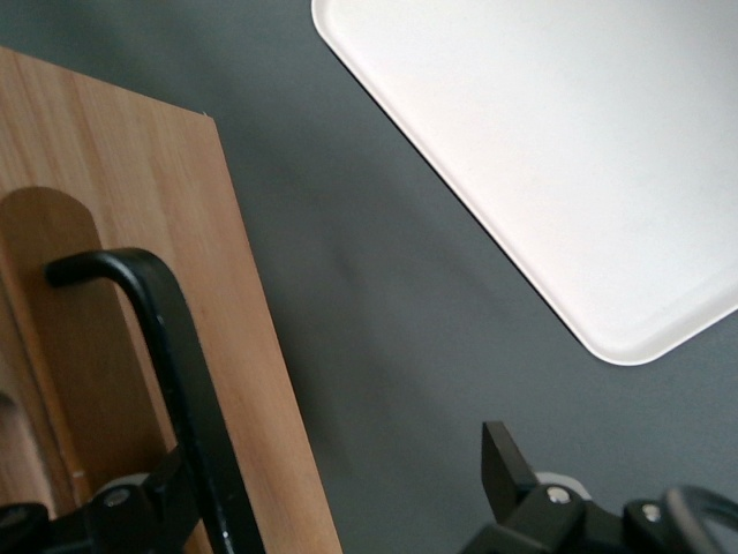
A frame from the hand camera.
The real-world distance between point x=362, y=390 and point x=329, y=247 is approximately five inches.
The camera sees point x=152, y=417 at a depth of six inches.
Looking through the camera, point x=483, y=22 is about thirteen inches away.
From the lens, point x=5, y=302 is about five inches away.
Of point x=40, y=361 and point x=362, y=390, the camera is farther from point x=362, y=390.
